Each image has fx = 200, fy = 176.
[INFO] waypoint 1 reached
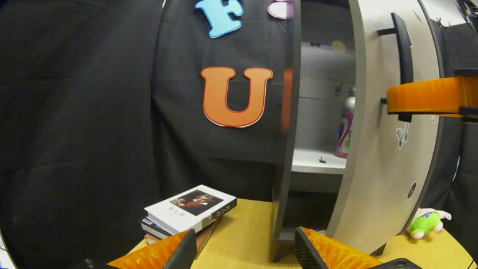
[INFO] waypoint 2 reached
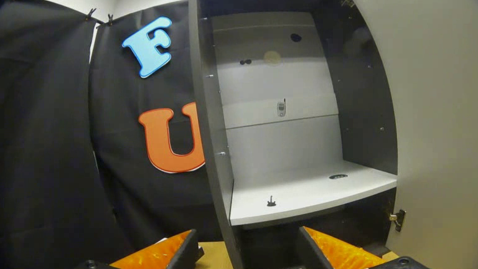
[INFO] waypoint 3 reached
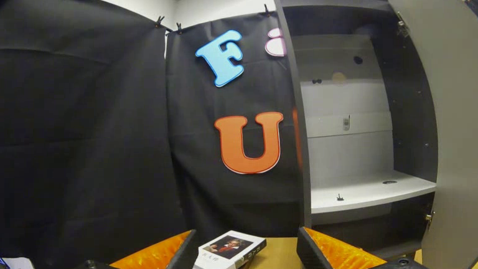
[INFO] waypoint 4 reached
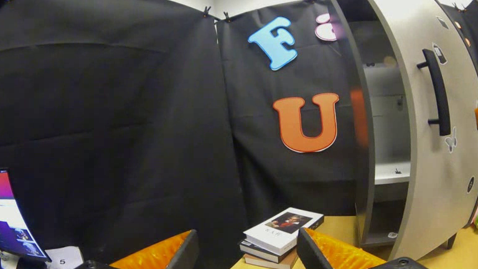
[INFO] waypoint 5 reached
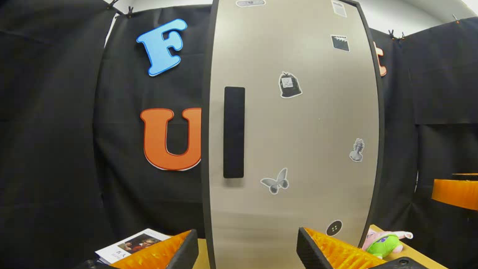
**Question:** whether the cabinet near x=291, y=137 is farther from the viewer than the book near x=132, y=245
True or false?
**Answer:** False

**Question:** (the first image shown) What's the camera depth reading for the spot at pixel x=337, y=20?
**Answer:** Around 53.0 cm

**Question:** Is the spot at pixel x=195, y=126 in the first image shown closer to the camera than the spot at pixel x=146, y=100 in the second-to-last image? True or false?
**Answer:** False

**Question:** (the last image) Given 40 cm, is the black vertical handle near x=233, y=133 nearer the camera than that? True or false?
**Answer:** True

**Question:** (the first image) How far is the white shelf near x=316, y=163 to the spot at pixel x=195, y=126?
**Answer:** Around 60.5 cm

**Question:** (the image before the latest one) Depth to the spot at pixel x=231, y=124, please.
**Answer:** Around 101.1 cm

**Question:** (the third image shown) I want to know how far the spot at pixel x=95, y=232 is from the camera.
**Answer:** Around 49.6 cm

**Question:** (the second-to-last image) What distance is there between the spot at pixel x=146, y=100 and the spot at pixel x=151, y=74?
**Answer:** Around 12.4 cm

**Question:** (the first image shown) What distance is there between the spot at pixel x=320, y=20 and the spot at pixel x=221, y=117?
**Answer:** Around 59.3 cm

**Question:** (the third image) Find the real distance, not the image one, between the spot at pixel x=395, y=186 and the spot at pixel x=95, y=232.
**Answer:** Around 96.8 cm

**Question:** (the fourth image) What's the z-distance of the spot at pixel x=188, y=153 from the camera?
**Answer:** Around 79.9 cm

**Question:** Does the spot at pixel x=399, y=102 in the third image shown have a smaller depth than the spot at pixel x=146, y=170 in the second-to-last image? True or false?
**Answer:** True

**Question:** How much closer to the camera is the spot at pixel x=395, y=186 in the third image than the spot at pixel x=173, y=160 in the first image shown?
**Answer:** 53.1 cm

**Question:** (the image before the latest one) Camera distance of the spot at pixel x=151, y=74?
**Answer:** Around 71.2 cm

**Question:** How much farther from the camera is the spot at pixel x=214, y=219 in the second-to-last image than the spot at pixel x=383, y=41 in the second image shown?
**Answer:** 56.9 cm

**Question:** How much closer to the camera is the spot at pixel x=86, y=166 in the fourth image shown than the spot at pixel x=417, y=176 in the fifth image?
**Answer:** 31.6 cm

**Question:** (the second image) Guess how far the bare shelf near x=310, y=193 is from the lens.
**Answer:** Around 34.3 cm

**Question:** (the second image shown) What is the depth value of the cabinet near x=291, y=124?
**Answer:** Around 54.4 cm

